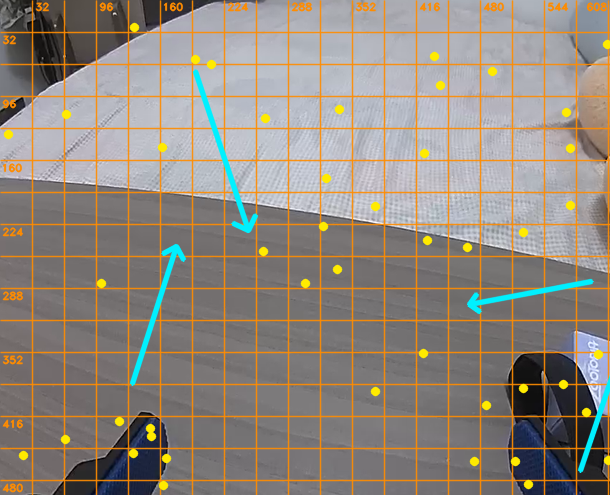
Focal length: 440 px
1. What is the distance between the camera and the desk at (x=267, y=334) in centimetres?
21.9 cm
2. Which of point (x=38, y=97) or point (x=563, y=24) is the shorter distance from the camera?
Point (x=38, y=97)
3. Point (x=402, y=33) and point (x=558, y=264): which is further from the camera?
Point (x=402, y=33)
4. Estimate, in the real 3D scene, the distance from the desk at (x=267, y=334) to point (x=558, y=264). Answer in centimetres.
18.9 cm
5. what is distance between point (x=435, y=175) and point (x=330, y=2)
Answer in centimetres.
104.3 cm
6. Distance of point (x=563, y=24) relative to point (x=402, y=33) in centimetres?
80.5 cm
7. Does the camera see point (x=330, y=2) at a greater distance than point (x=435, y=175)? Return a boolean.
True
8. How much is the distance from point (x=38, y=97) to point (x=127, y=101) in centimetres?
28.0 cm
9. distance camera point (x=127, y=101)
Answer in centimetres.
69.2 cm
